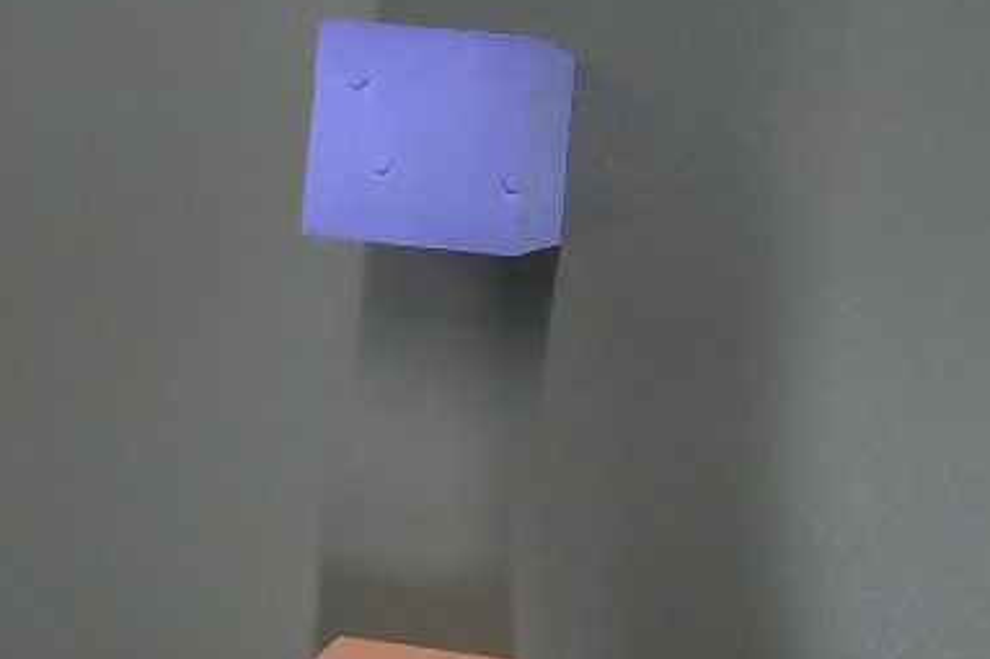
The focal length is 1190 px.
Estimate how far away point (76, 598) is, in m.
0.41
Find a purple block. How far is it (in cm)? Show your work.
Pixel: (438, 127)
Edges: (429, 246), (449, 29)
Size in pixels = √((449 - 429)² + (246 - 29)²) = 218 px
True size ≈ 5.9 cm
Distance from the camera = focal length × true size / size in pixels = 1190 × 5.9 / 218 = 32.2 cm
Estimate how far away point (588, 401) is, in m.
0.38
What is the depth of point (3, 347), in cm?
40.8
